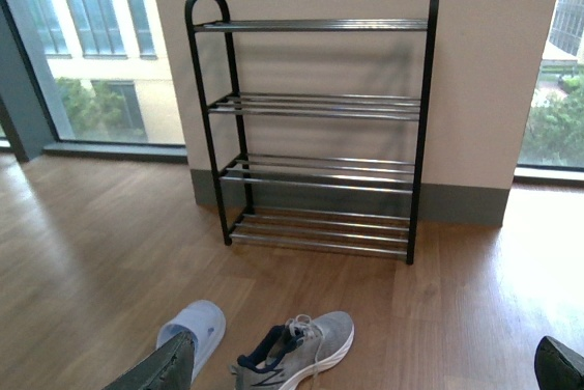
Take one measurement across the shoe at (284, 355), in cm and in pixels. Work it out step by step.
Physical span ≈ 9.3 cm
Edge pixels: (267, 335), (303, 378)
Apparent span = sqrt((303 - 267)^2 + (378 - 335)^2) = 56 px
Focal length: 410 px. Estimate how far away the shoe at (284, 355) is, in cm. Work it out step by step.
Distance = focal length * physical span / apparent span = 410 * 9.3 / 56 = 68.1 cm
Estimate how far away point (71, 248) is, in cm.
110.6
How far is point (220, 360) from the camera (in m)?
0.761
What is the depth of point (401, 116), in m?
0.973
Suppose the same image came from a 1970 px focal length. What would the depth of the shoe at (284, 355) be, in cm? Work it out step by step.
Distance = focal length * physical span / apparent span = 1970 * 9.3 / 56 = 327.2 cm
